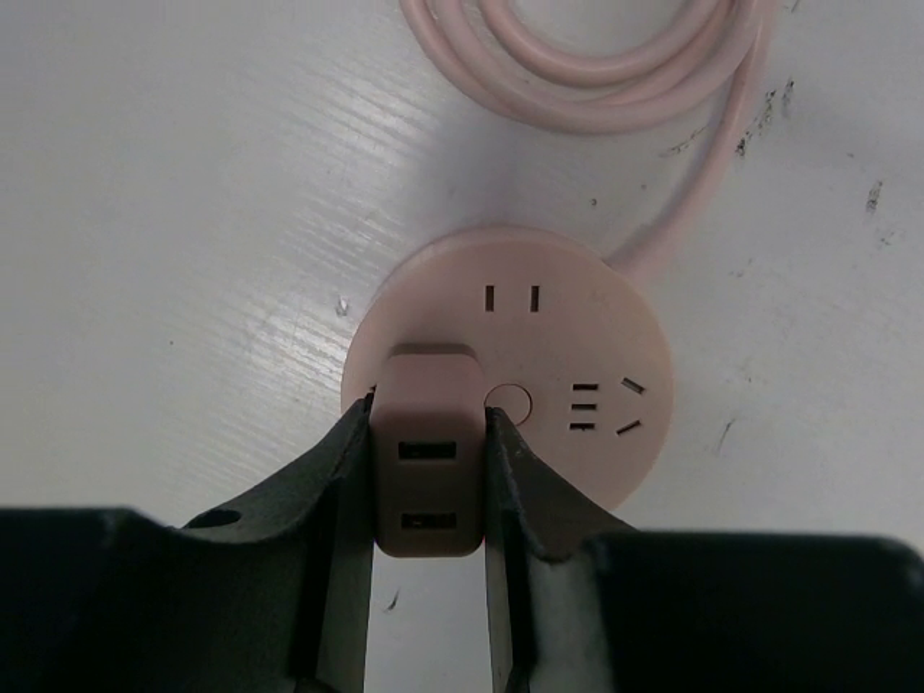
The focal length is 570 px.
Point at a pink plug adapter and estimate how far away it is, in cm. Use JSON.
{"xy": [428, 469], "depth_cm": 12.1}
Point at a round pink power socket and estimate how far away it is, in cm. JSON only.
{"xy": [563, 378], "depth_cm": 15.5}
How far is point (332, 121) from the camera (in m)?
0.161
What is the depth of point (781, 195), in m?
0.167
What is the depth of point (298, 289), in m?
0.177
